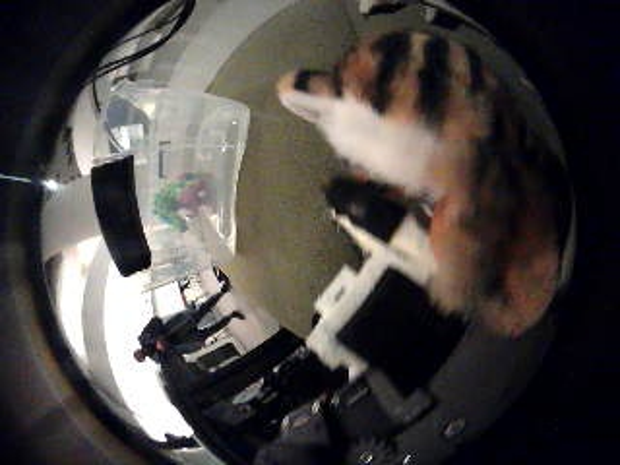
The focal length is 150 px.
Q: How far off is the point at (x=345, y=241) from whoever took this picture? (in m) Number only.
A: 0.125
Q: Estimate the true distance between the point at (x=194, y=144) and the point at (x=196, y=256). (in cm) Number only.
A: 15.2
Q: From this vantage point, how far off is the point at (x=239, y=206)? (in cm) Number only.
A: 23.8
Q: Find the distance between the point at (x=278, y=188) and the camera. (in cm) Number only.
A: 16.6
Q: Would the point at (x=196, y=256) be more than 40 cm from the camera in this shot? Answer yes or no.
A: no
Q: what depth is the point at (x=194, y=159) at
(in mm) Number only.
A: 125
